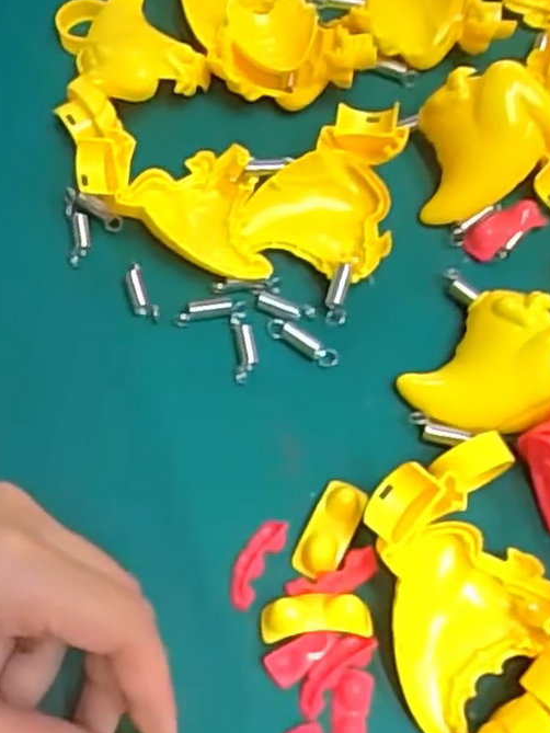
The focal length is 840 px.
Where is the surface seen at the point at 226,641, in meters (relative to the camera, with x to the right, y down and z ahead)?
(-0.015, 0.085, 0.260)

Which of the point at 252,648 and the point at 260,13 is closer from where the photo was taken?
the point at 252,648

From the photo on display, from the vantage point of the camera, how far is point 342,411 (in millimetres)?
292

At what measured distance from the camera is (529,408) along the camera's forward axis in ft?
0.913

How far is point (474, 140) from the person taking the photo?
0.315 metres

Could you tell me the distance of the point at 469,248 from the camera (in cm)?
31.8

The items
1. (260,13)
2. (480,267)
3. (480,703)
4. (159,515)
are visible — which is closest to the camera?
(480,703)

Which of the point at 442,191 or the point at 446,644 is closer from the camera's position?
the point at 446,644

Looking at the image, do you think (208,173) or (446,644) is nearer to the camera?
(446,644)

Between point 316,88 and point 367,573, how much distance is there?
19.4 centimetres

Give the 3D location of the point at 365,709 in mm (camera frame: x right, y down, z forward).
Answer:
(26, 100, 248)

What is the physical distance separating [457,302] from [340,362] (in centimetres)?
4.9

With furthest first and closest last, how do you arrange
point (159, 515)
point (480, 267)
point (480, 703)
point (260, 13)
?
point (260, 13) → point (480, 267) → point (159, 515) → point (480, 703)

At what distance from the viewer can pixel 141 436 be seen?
0.995 feet

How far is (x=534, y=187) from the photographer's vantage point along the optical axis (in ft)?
1.049

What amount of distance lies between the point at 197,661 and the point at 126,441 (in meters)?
0.083

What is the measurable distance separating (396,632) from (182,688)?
6.9 centimetres

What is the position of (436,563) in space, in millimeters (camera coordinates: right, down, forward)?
(50, 61, 261)

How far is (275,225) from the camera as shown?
12.44 inches

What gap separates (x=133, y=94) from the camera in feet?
1.064

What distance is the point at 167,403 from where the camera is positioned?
12.02 inches

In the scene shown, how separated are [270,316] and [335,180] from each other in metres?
0.061
